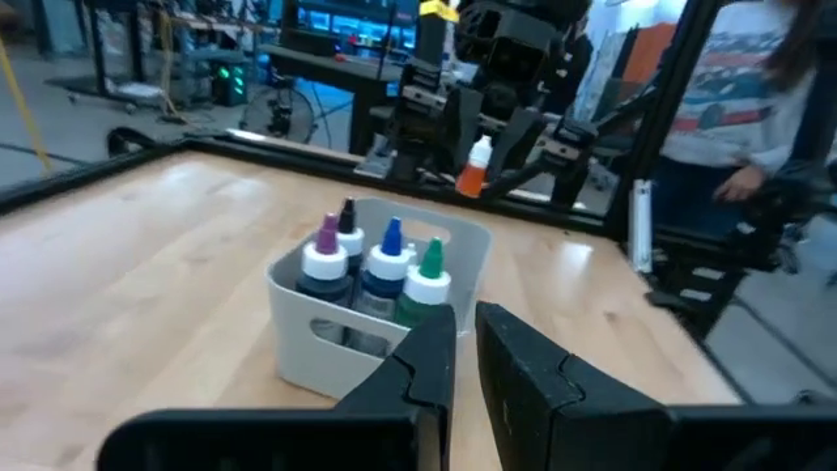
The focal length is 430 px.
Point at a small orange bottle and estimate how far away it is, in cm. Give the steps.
Position in the image: (472, 177)
Edges: (466, 196), (483, 137)
Span in the image = sqrt((483 - 466)**2 + (196 - 137)**2) = 61 px
Actual span ~ 4.8 cm
Distance from the camera = focal length * actual span / span in the image = 430 * 4.8 / 61 = 33.8 cm
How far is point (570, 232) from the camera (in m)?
0.701
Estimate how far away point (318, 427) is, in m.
0.035
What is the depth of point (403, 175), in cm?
70.7
